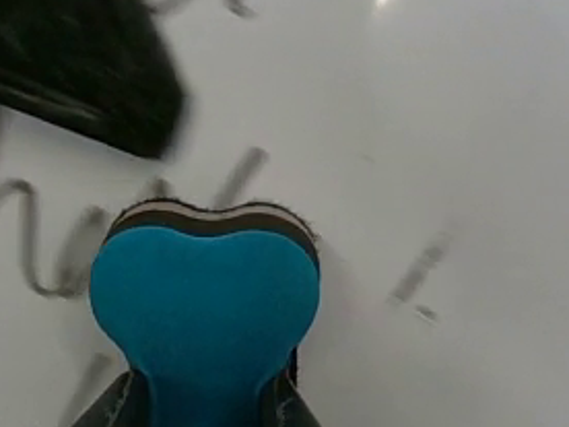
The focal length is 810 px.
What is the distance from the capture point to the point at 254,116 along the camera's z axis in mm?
150

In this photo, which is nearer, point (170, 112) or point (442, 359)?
point (170, 112)

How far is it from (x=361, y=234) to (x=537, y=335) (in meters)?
0.039

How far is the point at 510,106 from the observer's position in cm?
14.8

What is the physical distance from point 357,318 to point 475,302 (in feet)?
0.075

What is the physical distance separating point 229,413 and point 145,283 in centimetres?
2.8

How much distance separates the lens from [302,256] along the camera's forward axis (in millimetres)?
133

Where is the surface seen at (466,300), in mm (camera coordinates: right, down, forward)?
(35, 17, 157)

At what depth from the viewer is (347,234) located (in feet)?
0.513

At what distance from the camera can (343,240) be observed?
0.157 metres

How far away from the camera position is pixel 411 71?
148 mm

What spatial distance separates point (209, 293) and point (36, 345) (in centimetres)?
5.0

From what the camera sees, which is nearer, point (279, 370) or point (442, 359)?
point (279, 370)

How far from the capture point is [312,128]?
0.496 feet

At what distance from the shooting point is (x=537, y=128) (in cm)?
14.9

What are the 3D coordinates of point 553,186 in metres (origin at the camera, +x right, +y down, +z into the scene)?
(0.049, -0.005, 0.151)

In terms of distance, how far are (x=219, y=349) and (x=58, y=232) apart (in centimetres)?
4.4

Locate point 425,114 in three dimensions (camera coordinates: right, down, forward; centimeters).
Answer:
(2.5, -1.7, 15.0)

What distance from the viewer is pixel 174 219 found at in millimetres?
135

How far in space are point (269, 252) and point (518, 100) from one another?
53 mm
